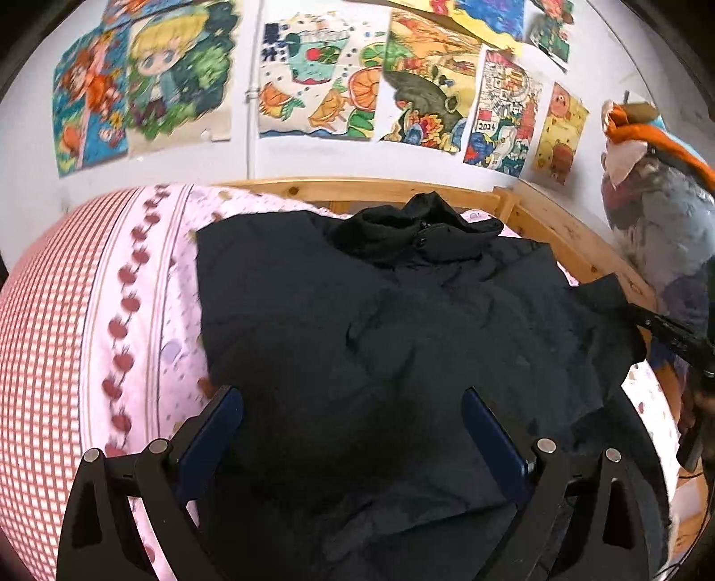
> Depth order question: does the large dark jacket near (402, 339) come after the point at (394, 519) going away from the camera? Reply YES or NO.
YES.
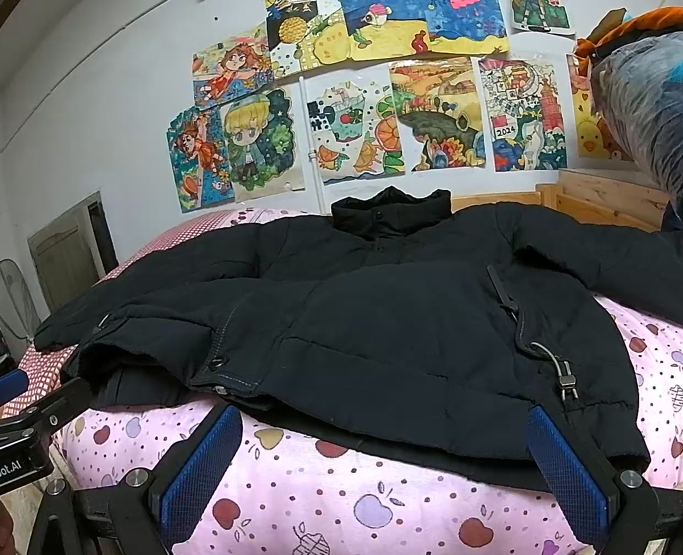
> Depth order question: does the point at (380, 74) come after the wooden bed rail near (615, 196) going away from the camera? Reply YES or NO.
YES.
